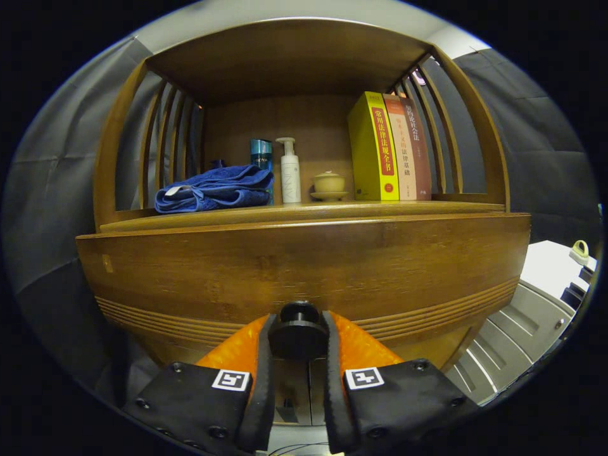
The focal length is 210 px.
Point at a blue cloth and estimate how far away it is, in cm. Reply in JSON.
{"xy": [228, 187], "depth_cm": 27.3}
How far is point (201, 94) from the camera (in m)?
0.387
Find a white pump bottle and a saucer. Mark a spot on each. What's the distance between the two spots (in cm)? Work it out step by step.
White pump bottle: pixel (291, 170), depth: about 47.2 cm
Saucer: pixel (324, 195), depth: about 45.9 cm
Gap in the image plane: about 10.7 cm
Depth gap = 47.2 - 45.9 = 1.3 cm
Distance = sqrt(gap in the image plane^2 + depth gap^2) = sqrt(10.7^2 + 1.3^2) = 10.8 cm
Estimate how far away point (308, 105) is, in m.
0.477
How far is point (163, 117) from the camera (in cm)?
29.8
